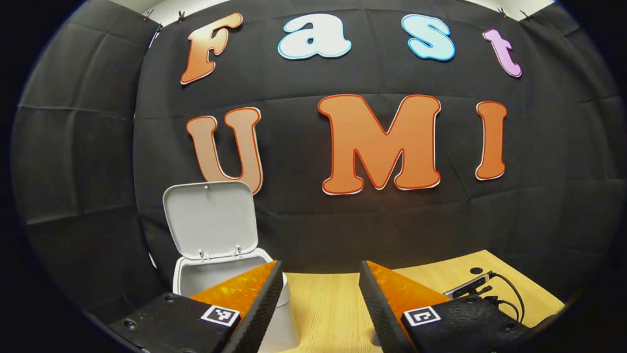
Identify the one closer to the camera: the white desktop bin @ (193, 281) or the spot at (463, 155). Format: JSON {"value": "white desktop bin @ (193, 281)"}
